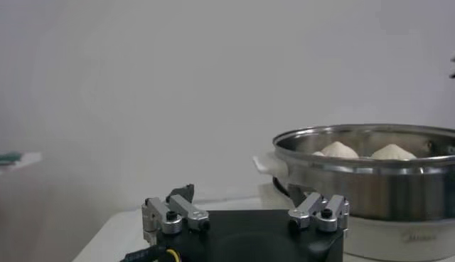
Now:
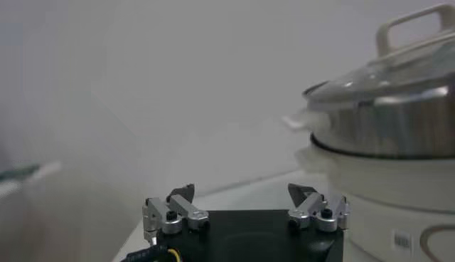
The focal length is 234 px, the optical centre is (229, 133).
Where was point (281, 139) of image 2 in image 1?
[252, 166]
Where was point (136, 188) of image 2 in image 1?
[109, 188]
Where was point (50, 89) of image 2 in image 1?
[45, 81]
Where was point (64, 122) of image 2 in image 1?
[51, 115]
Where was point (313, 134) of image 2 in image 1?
[275, 176]
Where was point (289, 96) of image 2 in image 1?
[265, 131]
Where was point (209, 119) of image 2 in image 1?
[190, 138]
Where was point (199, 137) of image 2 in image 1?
[178, 152]
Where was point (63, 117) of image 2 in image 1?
[51, 109]
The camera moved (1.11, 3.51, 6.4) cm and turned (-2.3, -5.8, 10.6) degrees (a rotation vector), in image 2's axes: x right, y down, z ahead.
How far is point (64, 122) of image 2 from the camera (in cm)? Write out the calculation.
Match in image 1: (51, 115)
Lens distortion: small
Corrected for the turn = (51, 115) rotated by (2.3, 5.8, -10.6) degrees = (84, 136)
Shift in x = 84 − 64 = 20 px
Pixels from centre = 84 − 229 = -145 px
Depth = (focal length × move right − pixels from centre × move ahead) / shift = (234 × 1.11 − (-145) × 6.4) / 20 = (259.74 − (-928)) / 20 = 1187.74 / 20 = 59.4 cm
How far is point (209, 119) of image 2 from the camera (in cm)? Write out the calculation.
Match in image 1: (190, 138)
Lens distortion: small
Corrected for the turn = (190, 138) rotated by (2.3, 5.8, -10.6) degrees = (215, 133)
Shift in y = 133 − 119 = 14 px
Pixels from centre = 133 − 133 = 0 px
Depth = (focal length × move down − pixels from centre × move ahead) / shift = (234 × 3.51 − 0 × 6.4) / 14 = (821.34 − 0) / 14 = 821.34 / 14 = 58.7 cm
